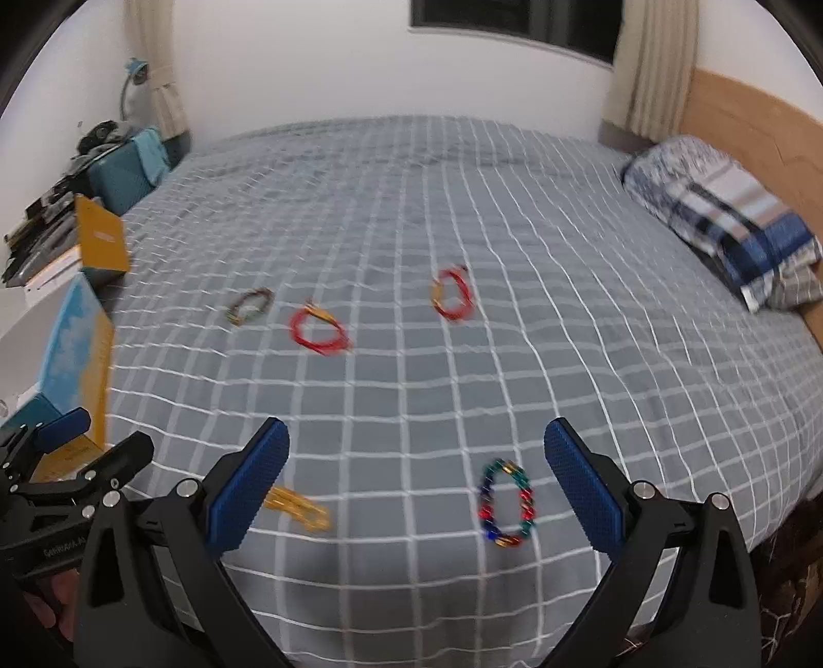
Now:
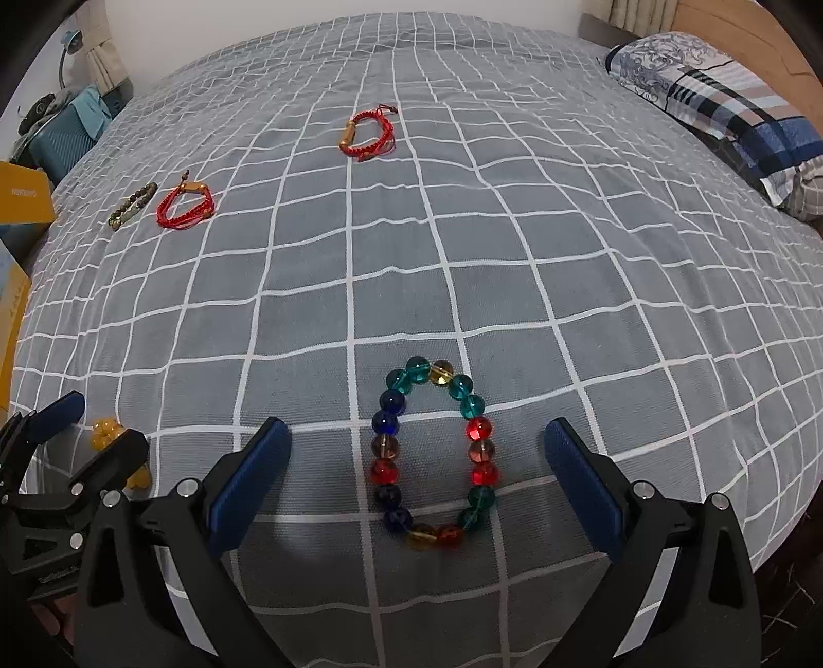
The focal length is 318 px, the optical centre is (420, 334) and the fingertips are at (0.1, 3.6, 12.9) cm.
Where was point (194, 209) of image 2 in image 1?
[332, 341]
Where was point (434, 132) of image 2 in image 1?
[496, 294]
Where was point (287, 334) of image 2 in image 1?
[427, 444]
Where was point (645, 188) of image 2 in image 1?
[635, 340]
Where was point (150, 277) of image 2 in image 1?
[304, 389]
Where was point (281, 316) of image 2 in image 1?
[421, 433]
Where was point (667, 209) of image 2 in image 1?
[649, 354]
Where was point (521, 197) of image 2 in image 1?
[552, 358]
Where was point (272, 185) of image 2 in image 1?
[391, 332]
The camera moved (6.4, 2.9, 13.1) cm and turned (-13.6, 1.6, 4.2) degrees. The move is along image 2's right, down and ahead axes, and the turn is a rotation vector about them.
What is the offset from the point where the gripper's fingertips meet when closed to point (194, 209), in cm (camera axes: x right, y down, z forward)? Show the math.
Match in image 1: (332, 341)
Lens distortion: too large to triangulate
Estimated depth ~ 17.2 cm
Right of the camera ~ -16.2 cm
Down from the camera ~ -9.0 cm
From the fingertips = (right, down, depth) - fingertips = (-16.2, -9.0, 17.2) - (0.1, 3.6, 12.9) = (-16.3, -12.6, 4.3) cm
Is that point where the fingertips would close? no
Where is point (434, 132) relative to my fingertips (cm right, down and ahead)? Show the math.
Match in image 1: (496, 294)
Lens distortion: too large to triangulate
Estimated depth ~ 23.2 cm
Right of the camera ~ 1.3 cm
Down from the camera ~ -17.3 cm
From the fingertips = (right, down, depth) - fingertips = (1.3, -17.3, 23.2) - (0.1, 3.6, 12.9) = (1.2, -20.9, 10.3) cm
Is that point where the fingertips would close? no
